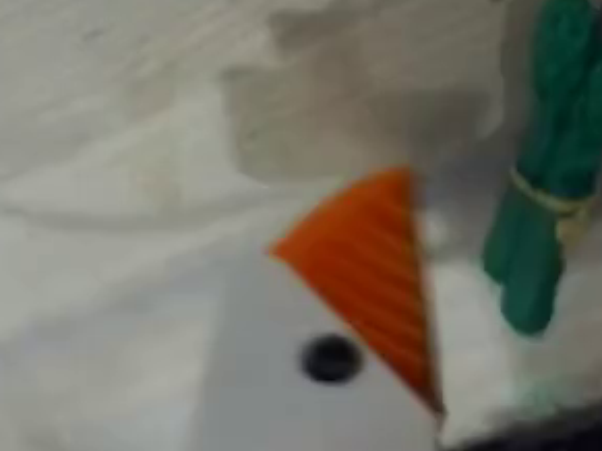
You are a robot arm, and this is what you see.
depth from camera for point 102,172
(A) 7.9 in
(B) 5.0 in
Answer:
A
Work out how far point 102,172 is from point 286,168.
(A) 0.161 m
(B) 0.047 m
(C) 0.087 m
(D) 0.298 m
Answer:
B
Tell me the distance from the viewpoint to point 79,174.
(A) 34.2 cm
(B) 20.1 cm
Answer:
B
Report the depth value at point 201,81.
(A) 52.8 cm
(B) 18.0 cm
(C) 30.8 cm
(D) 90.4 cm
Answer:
B
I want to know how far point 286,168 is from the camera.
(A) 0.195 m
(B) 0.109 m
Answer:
A
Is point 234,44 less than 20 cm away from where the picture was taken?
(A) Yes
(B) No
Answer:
A
